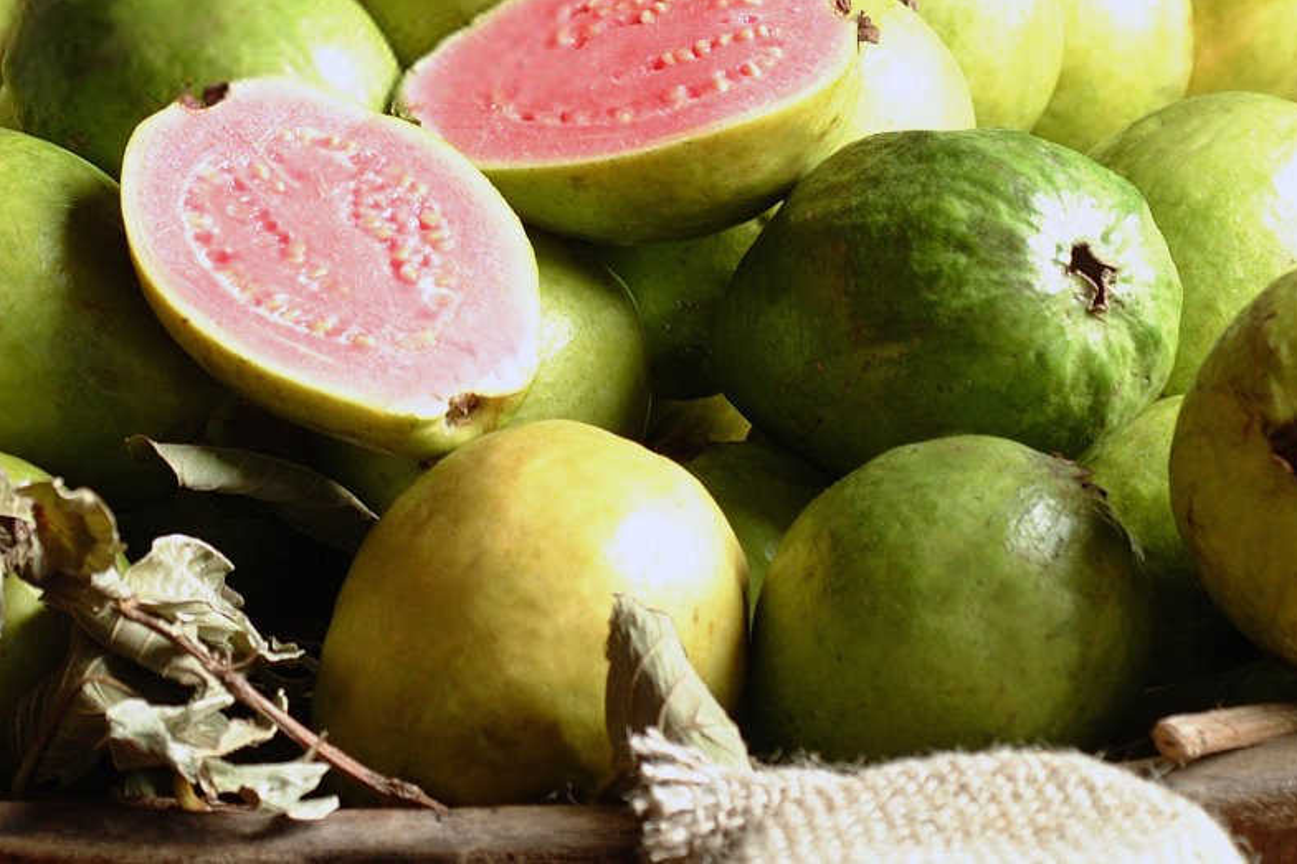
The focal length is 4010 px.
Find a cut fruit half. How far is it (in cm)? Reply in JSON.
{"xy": [646, 85], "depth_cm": 62.9}
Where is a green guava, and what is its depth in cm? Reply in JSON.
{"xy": [950, 299], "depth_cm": 59.1}
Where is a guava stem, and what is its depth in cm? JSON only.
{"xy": [275, 709], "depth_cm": 54.6}
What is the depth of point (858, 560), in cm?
56.0
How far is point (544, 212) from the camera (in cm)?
63.1
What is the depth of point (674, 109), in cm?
62.1
